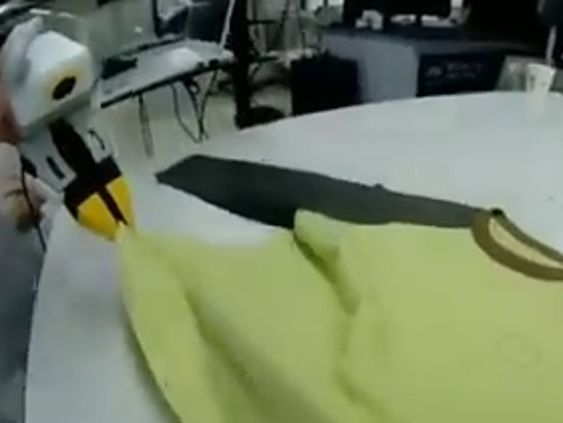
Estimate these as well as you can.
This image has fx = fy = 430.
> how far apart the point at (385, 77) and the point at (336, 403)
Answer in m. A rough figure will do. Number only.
2.4
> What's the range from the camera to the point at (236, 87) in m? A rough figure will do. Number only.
1.0
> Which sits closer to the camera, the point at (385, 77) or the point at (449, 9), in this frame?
point at (385, 77)
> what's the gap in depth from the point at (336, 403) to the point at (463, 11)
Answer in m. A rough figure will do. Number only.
3.1
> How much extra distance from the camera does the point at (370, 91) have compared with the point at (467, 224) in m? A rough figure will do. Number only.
2.1
